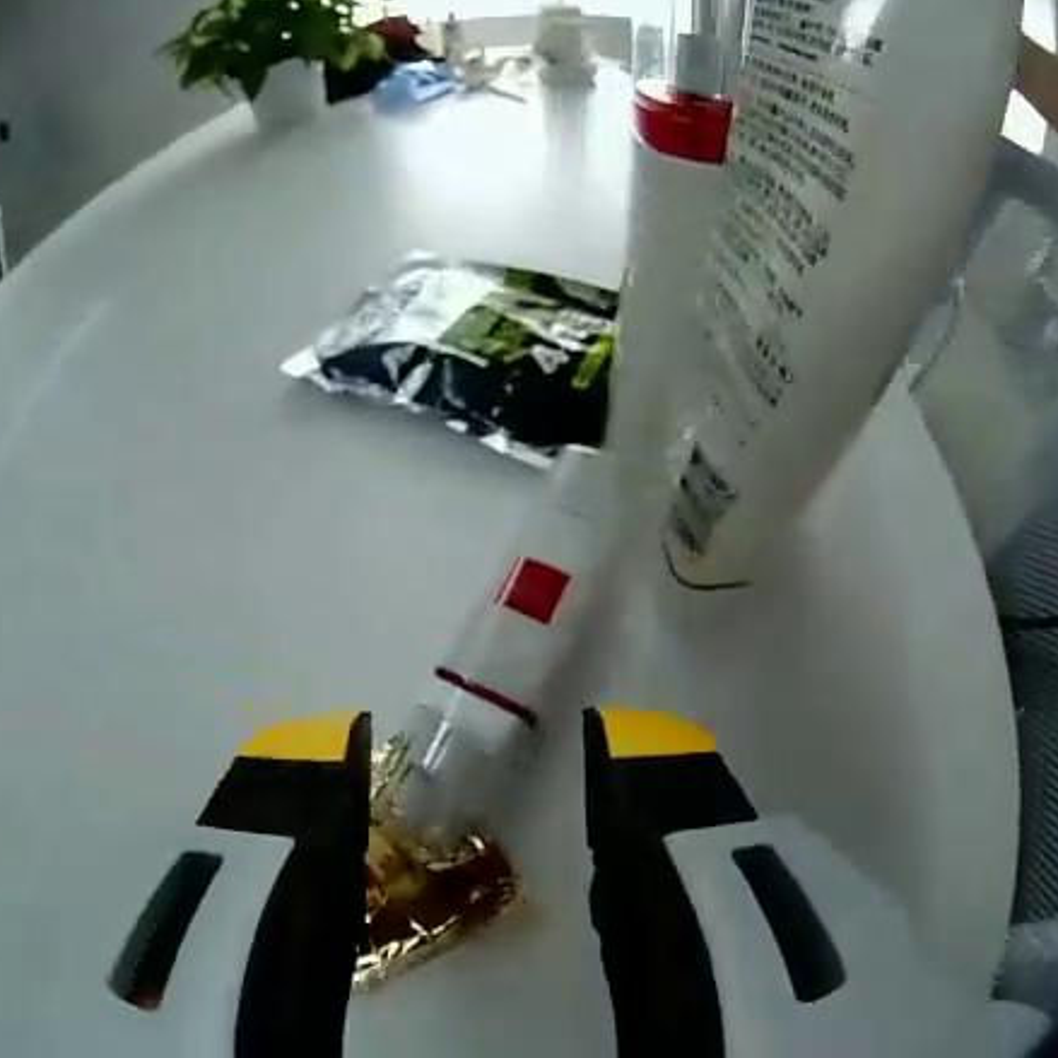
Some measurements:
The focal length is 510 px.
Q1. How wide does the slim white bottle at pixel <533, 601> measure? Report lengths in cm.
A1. 2.8 cm, roughly.

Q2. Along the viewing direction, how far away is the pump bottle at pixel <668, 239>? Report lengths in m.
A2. 0.094 m or so.

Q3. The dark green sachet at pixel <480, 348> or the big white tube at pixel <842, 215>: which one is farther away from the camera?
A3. My answer is the dark green sachet.

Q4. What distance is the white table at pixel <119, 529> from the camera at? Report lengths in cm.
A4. Depth: 19.7 cm.

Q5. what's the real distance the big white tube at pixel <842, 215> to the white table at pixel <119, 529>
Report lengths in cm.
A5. About 26.0 cm.

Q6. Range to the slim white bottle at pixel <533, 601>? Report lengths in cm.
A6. That's 12.5 cm.

